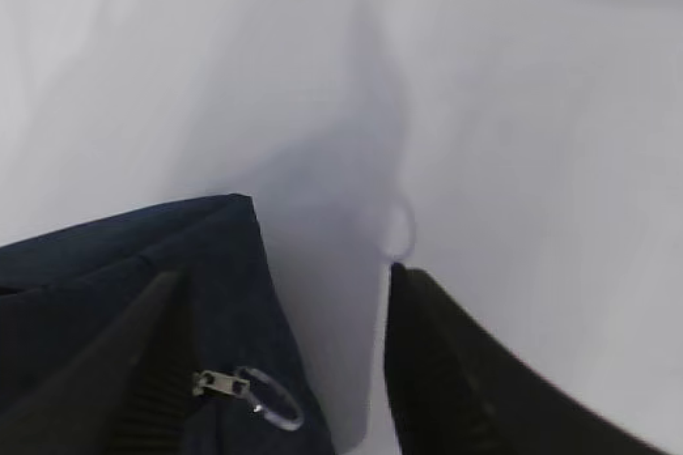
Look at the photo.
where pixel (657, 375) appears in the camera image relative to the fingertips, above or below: below
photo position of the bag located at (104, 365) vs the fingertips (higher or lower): lower
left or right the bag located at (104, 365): left
